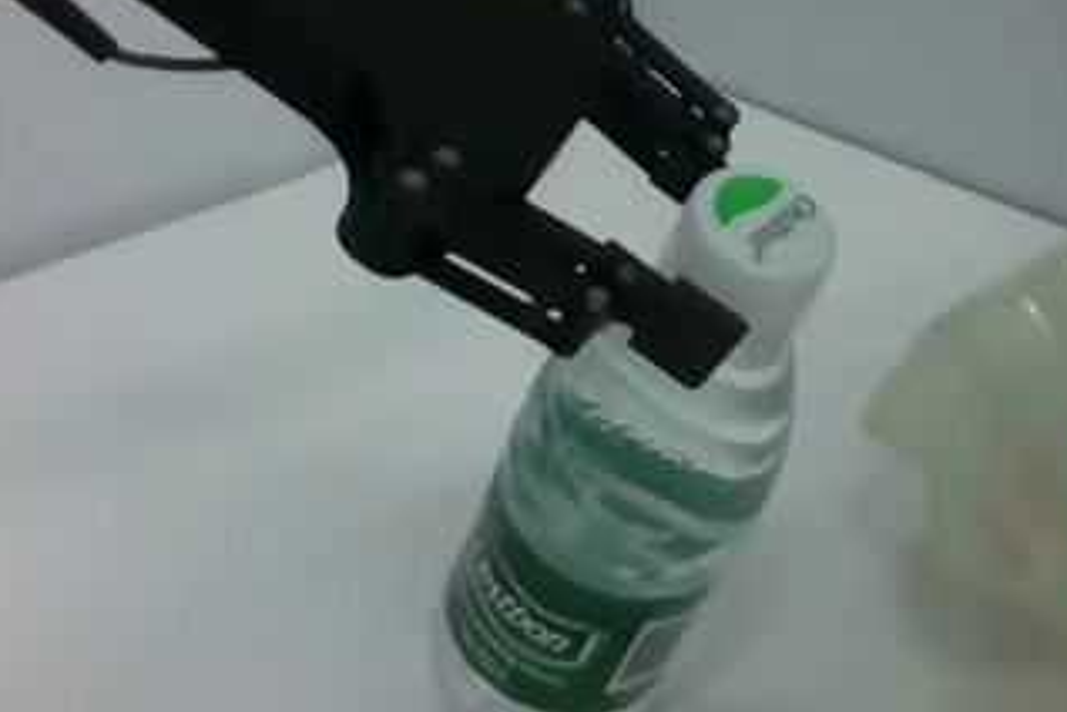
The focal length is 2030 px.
To move the bottle cap at column 753, row 240 toward the middle of the image, do I slide it left or right?
=> left
If the bottle cap at column 753, row 240 were pushed to the left in the image, would it end up nearer the photo's centre?
=> yes
